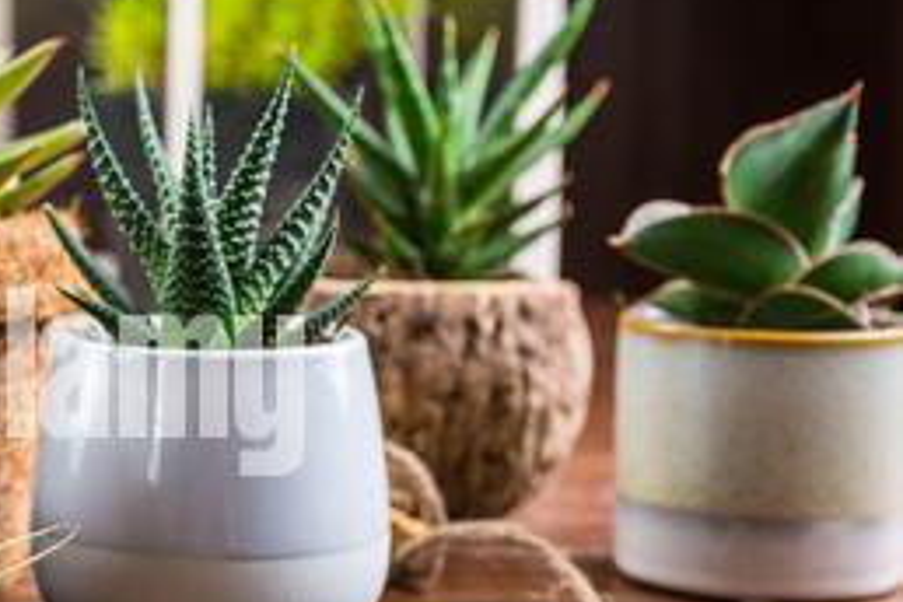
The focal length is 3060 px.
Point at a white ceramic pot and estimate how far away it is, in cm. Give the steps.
Position in the image: (211, 498)
Edges: (40, 460), (386, 537)
Size in the image = √((386 − 40)² + (537 − 460)²) = 354 px
Actual size ≈ 7.6 cm
Distance = focal length × actual size ÷ size in the image = 3060 × 7.6 ÷ 354 = 65.7 cm
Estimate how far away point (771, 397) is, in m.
0.72
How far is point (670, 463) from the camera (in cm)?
73.7
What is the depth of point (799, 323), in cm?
73.1
